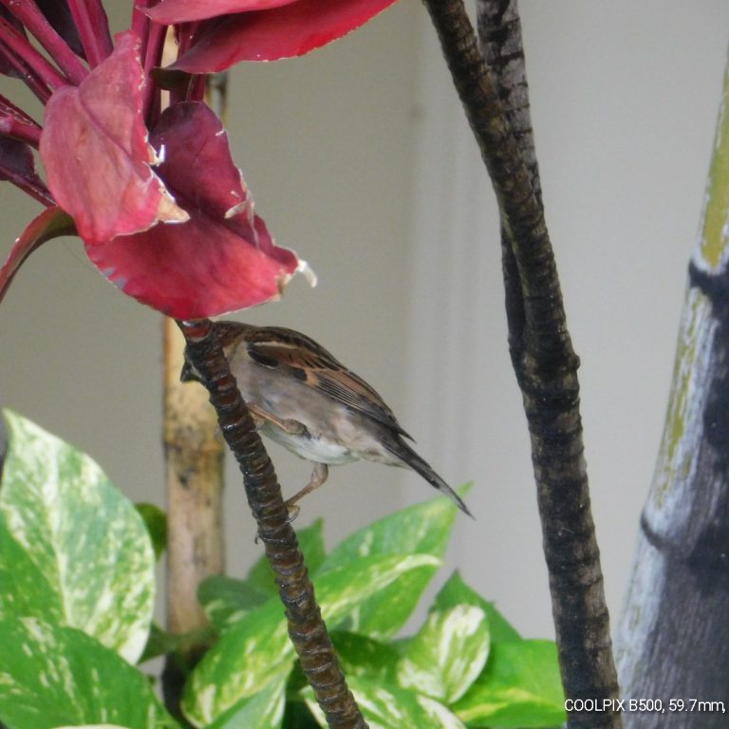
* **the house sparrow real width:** 6.2 cm
